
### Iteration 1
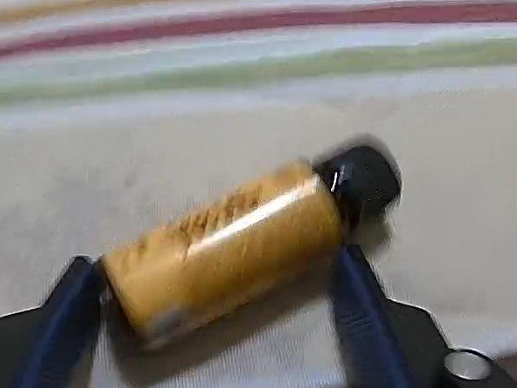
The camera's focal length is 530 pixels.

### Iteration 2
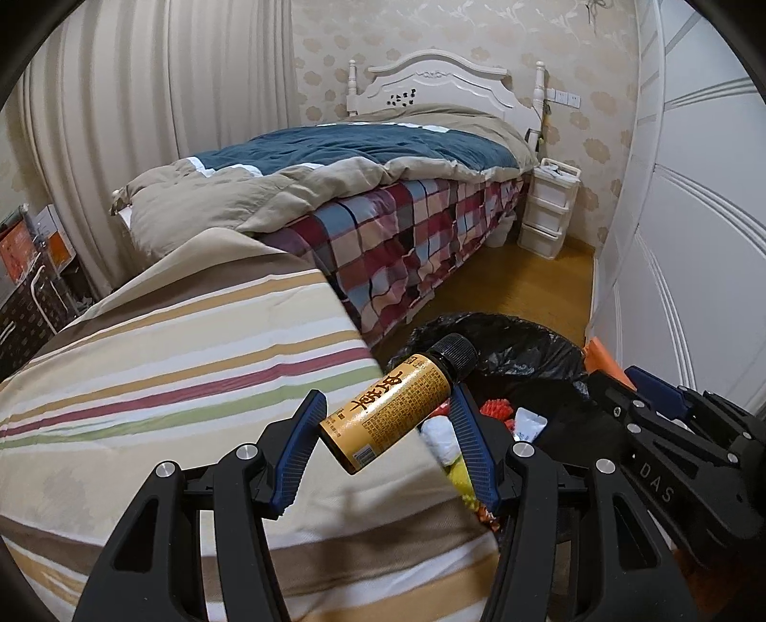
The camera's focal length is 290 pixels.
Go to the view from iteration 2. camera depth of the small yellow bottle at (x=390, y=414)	3.9 in
